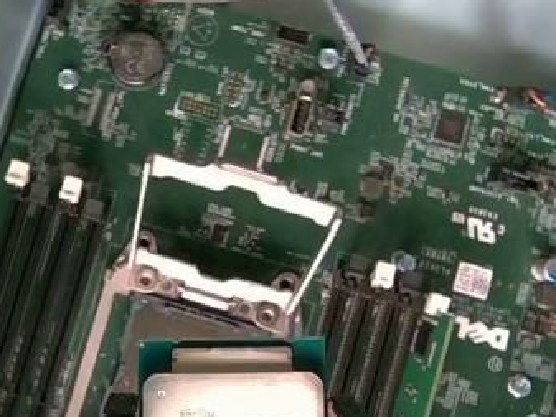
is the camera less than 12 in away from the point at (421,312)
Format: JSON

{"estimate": true}

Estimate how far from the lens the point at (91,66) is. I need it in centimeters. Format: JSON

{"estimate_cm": 24.4}

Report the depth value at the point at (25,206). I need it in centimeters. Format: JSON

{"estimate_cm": 23.5}

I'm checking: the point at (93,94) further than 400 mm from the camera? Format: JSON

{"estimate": false}

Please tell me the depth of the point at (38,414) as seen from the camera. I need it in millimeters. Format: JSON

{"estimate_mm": 237}

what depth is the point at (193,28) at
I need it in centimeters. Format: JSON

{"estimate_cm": 24.9}

